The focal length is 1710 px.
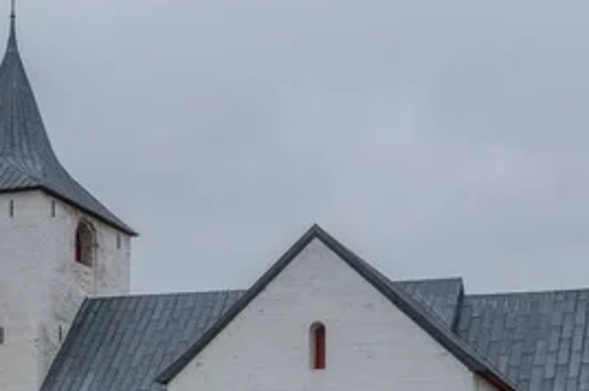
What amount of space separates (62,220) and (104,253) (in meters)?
2.50

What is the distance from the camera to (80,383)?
37.8m

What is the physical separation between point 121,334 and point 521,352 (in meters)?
9.18

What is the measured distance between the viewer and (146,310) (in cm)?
3972

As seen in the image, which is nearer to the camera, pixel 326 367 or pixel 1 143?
pixel 326 367

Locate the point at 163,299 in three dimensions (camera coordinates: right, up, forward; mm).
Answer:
(-3042, -2431, 39878)

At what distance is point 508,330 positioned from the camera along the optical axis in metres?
37.4

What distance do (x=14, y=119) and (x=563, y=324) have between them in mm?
14054

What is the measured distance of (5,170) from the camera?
130 feet

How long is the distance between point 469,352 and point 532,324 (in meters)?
6.03

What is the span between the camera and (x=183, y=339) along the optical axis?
126ft

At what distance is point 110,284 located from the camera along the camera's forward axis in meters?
41.9

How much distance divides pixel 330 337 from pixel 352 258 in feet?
5.13

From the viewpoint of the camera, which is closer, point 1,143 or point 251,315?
point 251,315

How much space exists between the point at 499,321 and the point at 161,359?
24.6 ft

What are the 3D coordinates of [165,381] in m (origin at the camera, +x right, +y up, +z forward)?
(-2.53, -3.65, 33.65)

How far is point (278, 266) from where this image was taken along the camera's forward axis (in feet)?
109

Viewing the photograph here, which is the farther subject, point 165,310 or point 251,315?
point 165,310

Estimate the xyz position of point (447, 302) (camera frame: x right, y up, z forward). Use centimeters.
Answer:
(335, -234, 3754)

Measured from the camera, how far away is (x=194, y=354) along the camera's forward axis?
110 ft

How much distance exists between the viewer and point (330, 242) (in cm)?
3283
